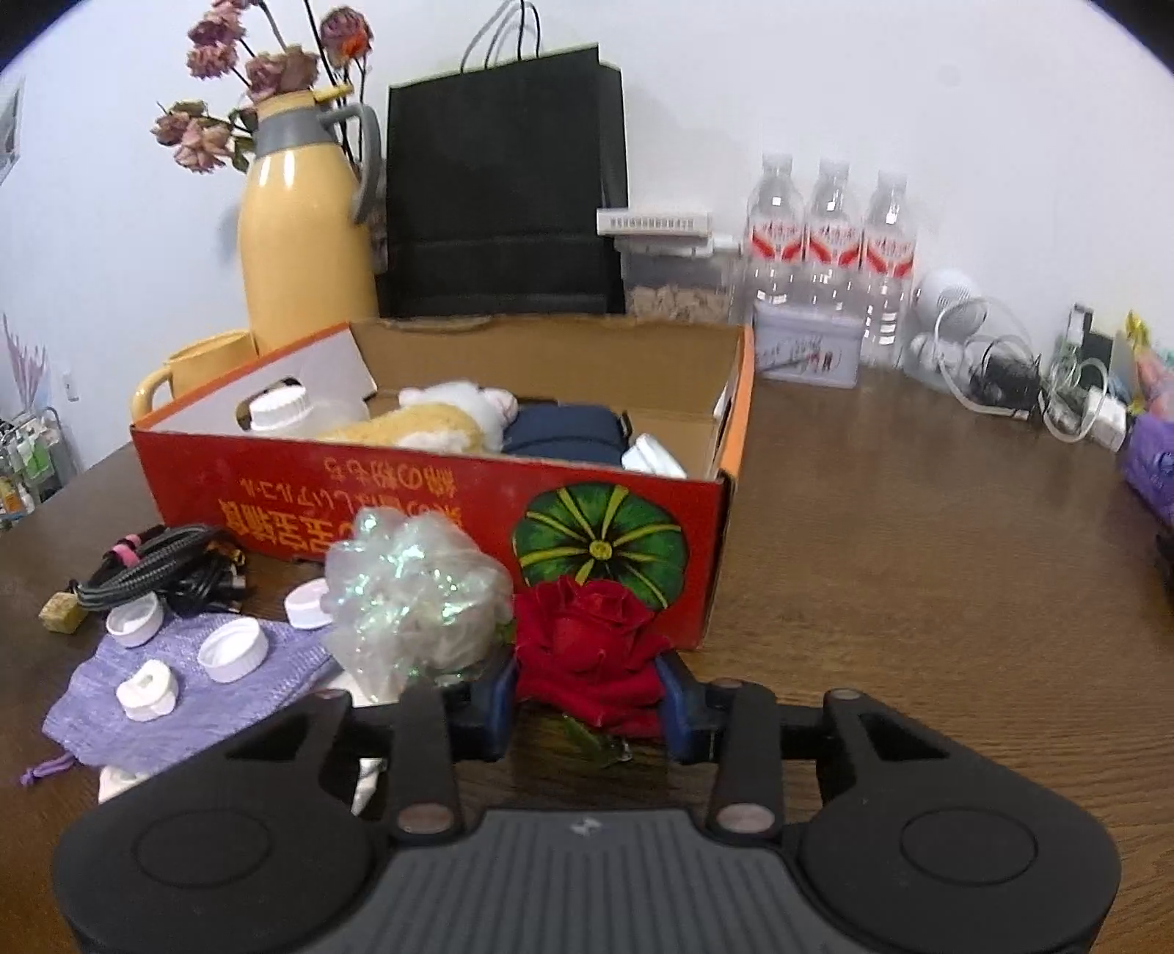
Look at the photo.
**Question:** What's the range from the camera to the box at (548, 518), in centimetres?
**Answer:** approximately 17.5 cm

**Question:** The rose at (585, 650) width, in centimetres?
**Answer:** approximately 3.3 cm

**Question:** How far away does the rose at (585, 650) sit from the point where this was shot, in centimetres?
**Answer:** approximately 12.7 cm

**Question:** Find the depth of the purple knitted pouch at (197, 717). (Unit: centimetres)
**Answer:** approximately 15.1 cm

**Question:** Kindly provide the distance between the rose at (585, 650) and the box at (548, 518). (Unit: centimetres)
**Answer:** approximately 6.0 cm

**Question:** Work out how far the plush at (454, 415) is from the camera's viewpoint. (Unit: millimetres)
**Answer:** approximately 233 mm

